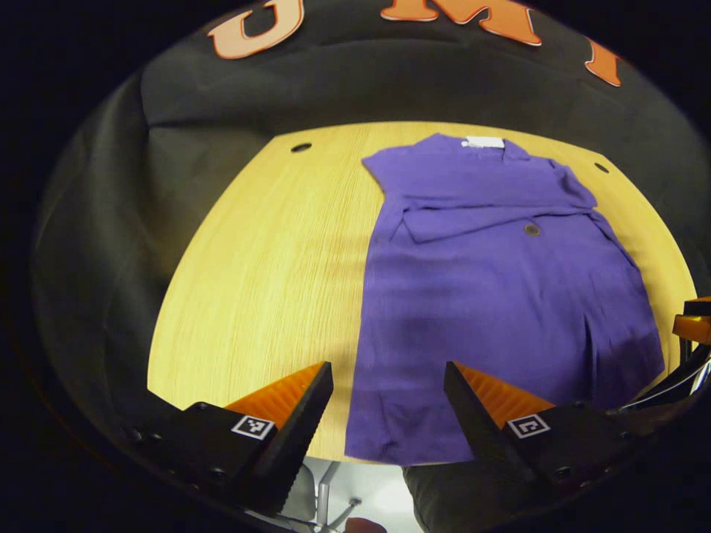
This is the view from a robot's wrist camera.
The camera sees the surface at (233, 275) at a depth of 22.8 cm.
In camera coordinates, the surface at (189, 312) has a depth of 21.7 cm.
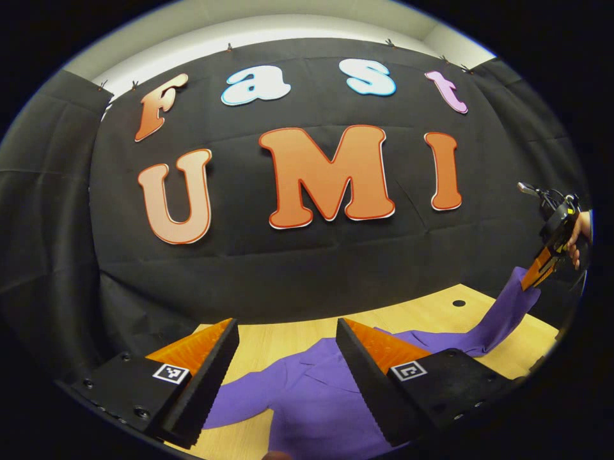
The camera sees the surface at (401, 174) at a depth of 62.1 cm.
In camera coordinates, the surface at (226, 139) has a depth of 58.7 cm.
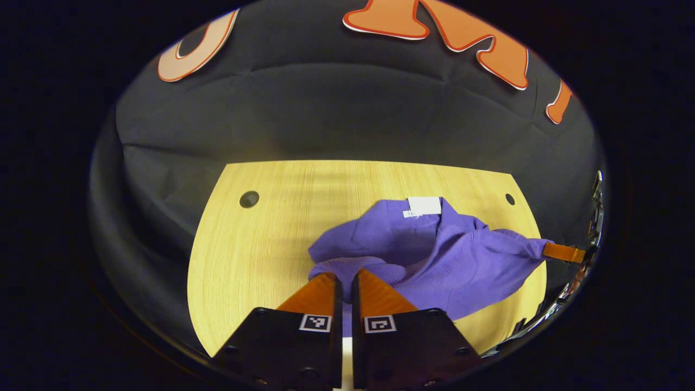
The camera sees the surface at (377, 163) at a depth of 47.9 cm.
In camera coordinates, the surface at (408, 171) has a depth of 47.1 cm.
